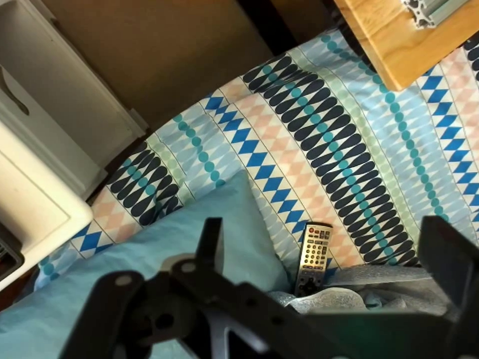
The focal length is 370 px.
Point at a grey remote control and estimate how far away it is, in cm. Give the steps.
Location: (314, 252)
Edges: (300, 257), (326, 262)
Apparent span = √((326 - 300)² + (262 - 257)²) = 26 px
Real span ≈ 5.0 cm
Distance from the camera = focal length · real span / apparent span = 370 · 5.0 / 26 = 71.2 cm
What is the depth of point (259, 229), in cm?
58.5
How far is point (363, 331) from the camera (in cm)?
8.9
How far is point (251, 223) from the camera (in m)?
0.568
